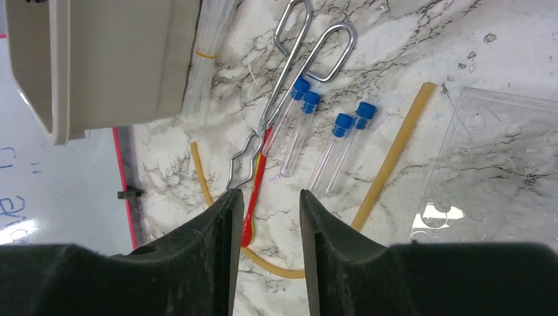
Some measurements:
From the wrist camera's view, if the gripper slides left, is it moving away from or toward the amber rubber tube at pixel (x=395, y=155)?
Away from.

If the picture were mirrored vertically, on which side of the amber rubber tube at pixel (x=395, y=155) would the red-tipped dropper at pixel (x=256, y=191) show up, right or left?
Left.

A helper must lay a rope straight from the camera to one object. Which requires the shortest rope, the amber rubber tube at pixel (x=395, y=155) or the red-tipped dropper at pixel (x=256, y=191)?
The amber rubber tube.

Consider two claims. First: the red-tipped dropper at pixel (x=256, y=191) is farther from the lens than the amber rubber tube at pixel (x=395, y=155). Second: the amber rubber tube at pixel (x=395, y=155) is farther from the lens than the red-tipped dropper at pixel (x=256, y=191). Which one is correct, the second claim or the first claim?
The first claim.

